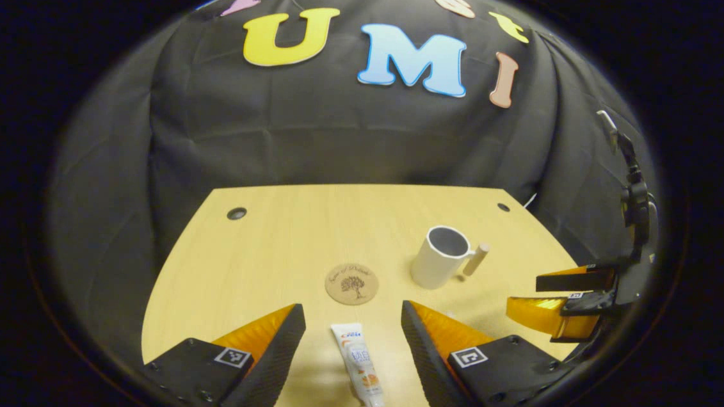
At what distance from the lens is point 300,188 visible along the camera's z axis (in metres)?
0.592

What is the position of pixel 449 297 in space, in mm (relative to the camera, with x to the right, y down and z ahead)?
(166, 197, 324)

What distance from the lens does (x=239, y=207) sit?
47.9 centimetres

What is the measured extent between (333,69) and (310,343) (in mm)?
764

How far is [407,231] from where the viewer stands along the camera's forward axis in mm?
480

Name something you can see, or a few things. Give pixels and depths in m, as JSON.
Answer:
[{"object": "toothpaste tube", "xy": [358, 365], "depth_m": 0.191}, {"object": "round coaster", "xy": [352, 283], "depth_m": 0.337}]

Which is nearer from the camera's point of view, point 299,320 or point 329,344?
point 299,320

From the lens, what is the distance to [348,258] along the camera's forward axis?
0.389 meters

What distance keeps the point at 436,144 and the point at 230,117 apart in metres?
0.744

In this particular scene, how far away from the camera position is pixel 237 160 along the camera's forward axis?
64.5cm

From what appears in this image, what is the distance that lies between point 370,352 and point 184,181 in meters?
0.962

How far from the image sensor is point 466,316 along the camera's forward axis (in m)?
0.282

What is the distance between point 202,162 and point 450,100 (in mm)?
955

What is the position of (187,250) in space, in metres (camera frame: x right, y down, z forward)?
(-0.390, 0.111, 0.321)

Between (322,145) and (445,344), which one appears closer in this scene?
(445,344)

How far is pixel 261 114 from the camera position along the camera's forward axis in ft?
1.842

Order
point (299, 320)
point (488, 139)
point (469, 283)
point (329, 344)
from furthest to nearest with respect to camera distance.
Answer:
point (488, 139) → point (469, 283) → point (329, 344) → point (299, 320)

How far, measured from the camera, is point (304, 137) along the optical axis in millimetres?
636
